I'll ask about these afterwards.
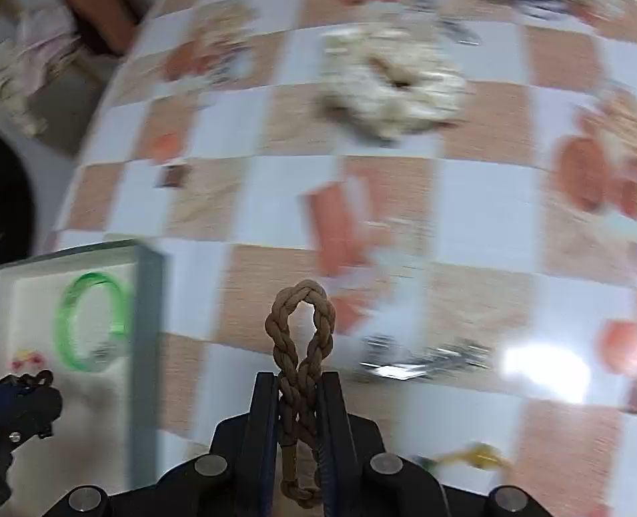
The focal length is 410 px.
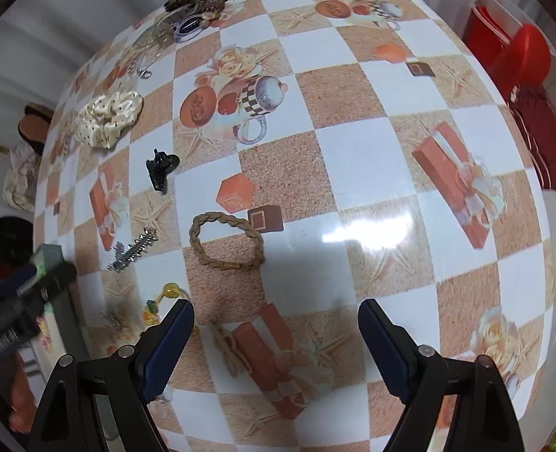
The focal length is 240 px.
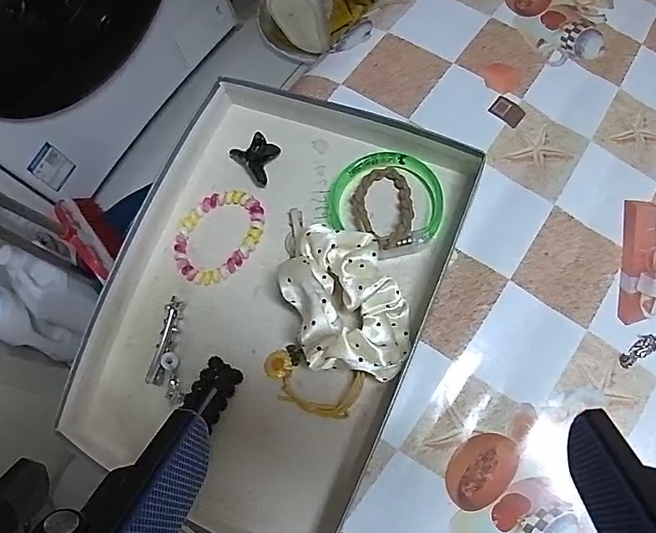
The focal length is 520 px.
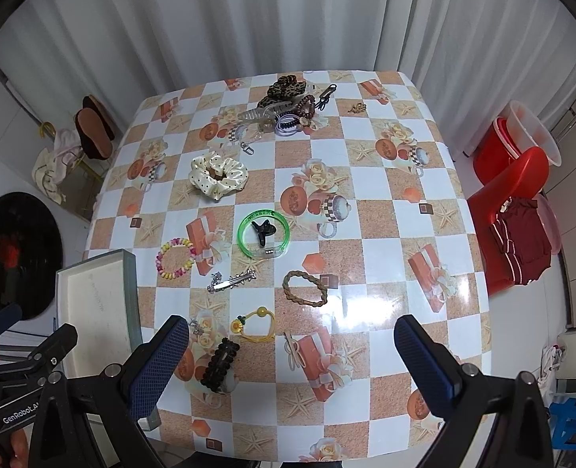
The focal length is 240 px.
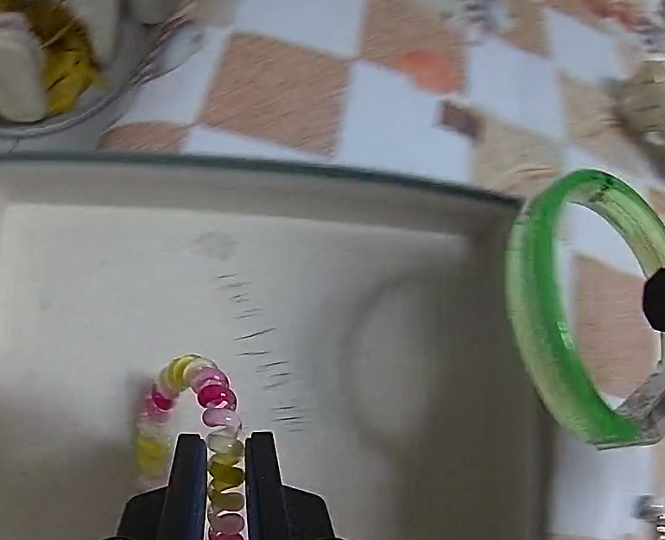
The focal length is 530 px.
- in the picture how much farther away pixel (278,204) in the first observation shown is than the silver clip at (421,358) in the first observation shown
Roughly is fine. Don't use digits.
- Six centimetres
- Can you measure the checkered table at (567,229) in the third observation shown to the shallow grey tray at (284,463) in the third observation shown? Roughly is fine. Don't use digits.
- Twenty-five centimetres
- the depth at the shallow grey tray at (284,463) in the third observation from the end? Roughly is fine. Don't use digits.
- Thirty-two centimetres
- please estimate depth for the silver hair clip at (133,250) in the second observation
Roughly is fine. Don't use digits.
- Twenty centimetres
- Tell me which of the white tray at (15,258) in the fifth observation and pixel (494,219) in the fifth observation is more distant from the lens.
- Pixel (494,219) in the fifth observation
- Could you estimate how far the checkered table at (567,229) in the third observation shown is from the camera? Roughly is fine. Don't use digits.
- Thirty-three centimetres
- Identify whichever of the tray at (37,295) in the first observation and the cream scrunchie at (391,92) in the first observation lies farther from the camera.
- The tray
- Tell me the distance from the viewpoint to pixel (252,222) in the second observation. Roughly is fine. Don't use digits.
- Eighteen centimetres
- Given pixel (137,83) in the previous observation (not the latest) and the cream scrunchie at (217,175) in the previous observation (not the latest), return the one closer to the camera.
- The cream scrunchie at (217,175) in the previous observation (not the latest)
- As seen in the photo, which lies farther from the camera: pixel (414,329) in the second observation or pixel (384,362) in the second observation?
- Pixel (414,329) in the second observation
